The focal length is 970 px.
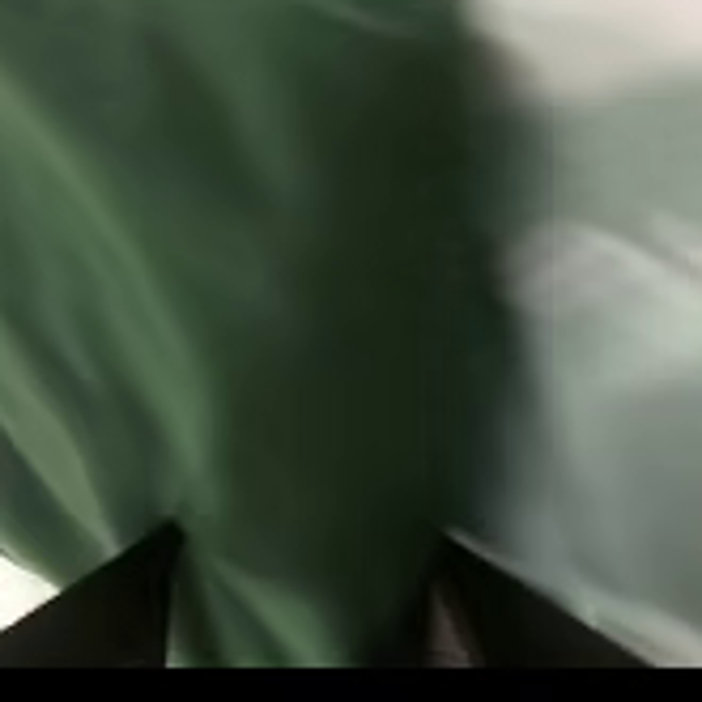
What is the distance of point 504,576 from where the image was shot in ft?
0.550

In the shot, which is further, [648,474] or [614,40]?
[648,474]

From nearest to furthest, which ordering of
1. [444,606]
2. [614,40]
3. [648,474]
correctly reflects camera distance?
[614,40], [648,474], [444,606]

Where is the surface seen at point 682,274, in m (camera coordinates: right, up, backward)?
(0.038, 0.009, -0.115)

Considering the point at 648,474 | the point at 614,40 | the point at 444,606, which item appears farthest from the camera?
the point at 444,606

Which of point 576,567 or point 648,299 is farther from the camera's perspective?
point 576,567

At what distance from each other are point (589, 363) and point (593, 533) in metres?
0.029

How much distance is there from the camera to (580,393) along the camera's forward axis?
13.6cm

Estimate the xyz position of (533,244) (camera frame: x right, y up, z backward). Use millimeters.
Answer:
(24, 14, -132)

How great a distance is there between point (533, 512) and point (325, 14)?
81 millimetres

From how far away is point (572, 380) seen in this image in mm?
137

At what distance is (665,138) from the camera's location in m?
0.109

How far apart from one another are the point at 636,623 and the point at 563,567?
13mm

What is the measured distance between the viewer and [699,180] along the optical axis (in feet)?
0.356

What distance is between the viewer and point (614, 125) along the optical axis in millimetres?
113

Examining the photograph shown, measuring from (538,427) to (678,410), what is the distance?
25 millimetres

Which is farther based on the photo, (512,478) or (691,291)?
(512,478)

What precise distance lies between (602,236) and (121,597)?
0.091 meters

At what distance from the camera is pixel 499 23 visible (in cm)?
11.9

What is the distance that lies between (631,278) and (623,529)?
4.0 centimetres

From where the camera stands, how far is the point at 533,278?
134mm

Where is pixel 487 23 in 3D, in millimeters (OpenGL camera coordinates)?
(16, 40, -120)

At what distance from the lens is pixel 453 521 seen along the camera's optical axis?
168mm
